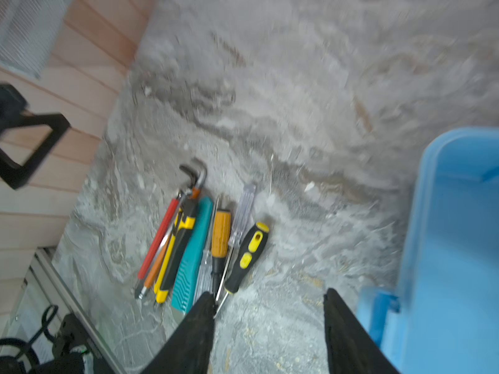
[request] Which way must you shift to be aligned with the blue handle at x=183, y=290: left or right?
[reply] Compared with the jaws, the blue handle at x=183, y=290 is off to the left.
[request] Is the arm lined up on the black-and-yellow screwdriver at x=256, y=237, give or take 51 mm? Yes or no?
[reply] No
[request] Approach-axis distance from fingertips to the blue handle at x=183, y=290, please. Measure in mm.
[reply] In the pointing direction, the distance still to close between the jaws and the blue handle at x=183, y=290 is 127 mm.
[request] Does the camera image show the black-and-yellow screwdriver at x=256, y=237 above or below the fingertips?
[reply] The black-and-yellow screwdriver at x=256, y=237 appears above the fingertips in the camera image.
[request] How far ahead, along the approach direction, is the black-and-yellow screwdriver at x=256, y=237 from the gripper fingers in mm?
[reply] Only counting the approach direction, the black-and-yellow screwdriver at x=256, y=237 is forward of the fingertip plane by 127 mm.
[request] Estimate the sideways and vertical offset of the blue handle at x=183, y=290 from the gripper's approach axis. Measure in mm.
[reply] To center the blue handle at x=183, y=290 on the tool axis, the gripper moves 103 mm left and 155 mm down.
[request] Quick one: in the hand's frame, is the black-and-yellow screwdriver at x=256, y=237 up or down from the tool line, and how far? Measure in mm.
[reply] For the arm to point straight at the black-and-yellow screwdriver at x=256, y=237, its up/down shift in the end effector's frame is 71 mm down.
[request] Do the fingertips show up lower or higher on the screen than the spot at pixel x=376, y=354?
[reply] In the camera image, the fingertips appear higher than the spot at pixel x=376, y=354.
